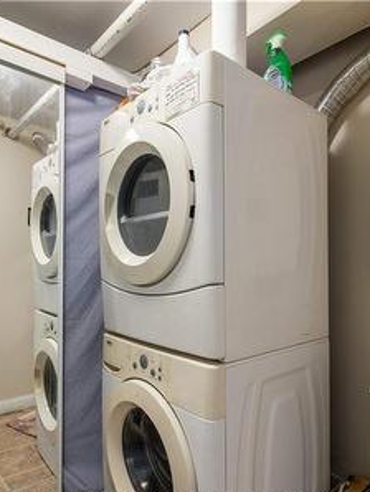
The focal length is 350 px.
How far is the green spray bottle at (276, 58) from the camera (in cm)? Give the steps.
Edges: (278, 32), (278, 87)
True span ≈ 20.9 cm
Span in the image = 87 - 32 = 55 px
Depth = focal length · true span / span in the image = 350 · 20.9 / 55 = 133.0 cm
